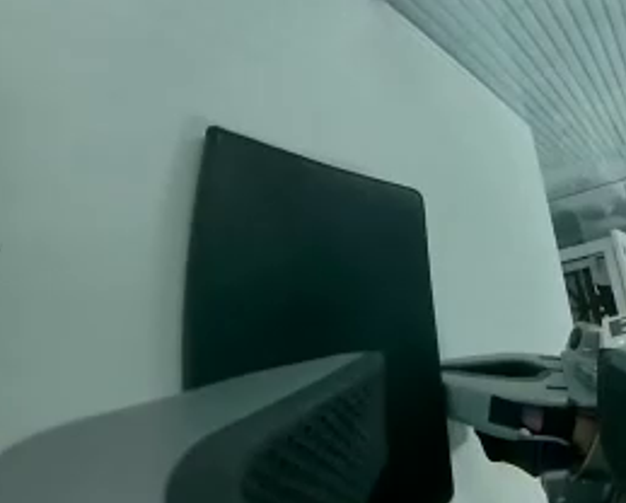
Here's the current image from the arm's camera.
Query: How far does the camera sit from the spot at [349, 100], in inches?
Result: 12.5
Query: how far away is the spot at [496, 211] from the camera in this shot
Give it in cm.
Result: 44.5
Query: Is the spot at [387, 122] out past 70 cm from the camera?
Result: no
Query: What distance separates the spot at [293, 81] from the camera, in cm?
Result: 28.4
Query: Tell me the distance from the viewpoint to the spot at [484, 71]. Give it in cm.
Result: 48.1
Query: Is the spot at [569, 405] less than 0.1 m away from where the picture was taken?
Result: no
